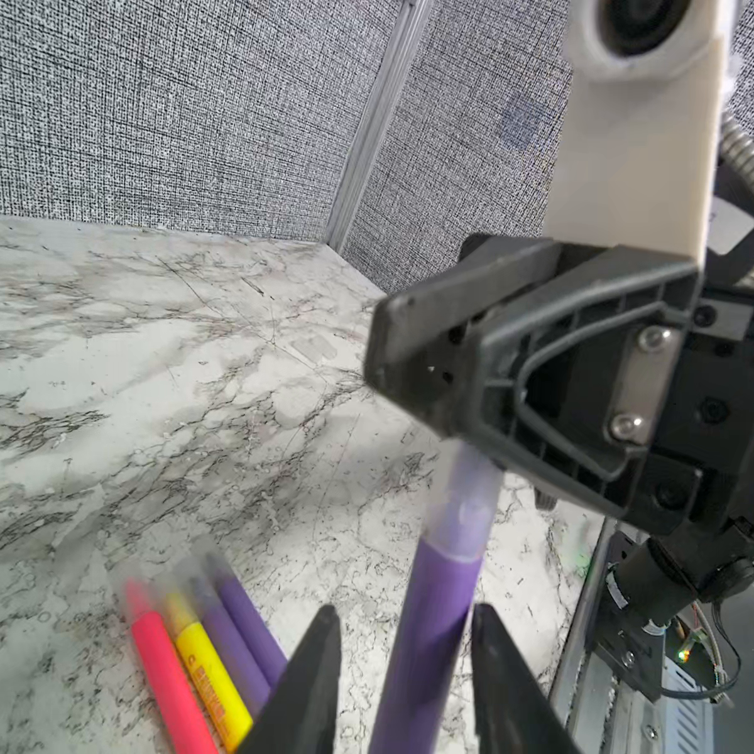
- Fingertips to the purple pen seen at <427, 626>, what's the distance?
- About 12 millimetres.
